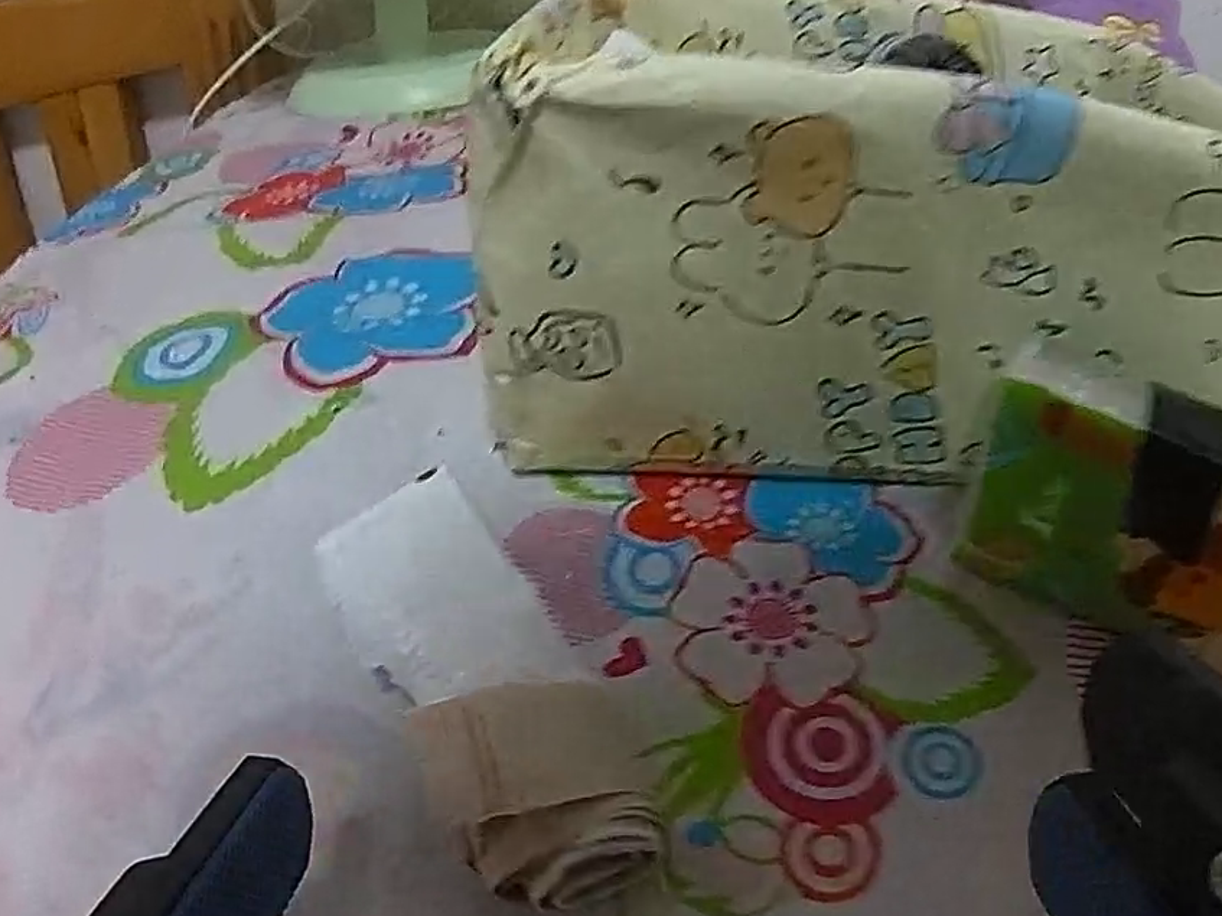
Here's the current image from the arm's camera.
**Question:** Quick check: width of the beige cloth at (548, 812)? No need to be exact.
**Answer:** 0.03m

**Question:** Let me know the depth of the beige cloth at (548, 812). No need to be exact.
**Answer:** 0.13m

